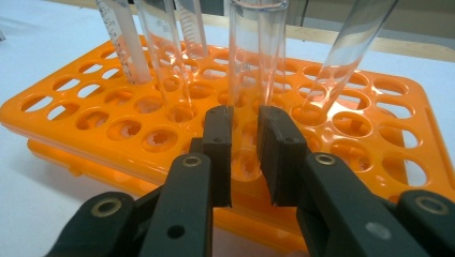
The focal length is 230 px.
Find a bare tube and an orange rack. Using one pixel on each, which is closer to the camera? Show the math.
Bare tube: at (370, 12), depth ≈ 8.9 cm
Orange rack: at (92, 120), depth ≈ 13.4 cm
Depths: 8.9 < 13.4
Closer to the camera: bare tube
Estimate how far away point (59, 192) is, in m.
0.152
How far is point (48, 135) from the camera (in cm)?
12.5
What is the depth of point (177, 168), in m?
0.070
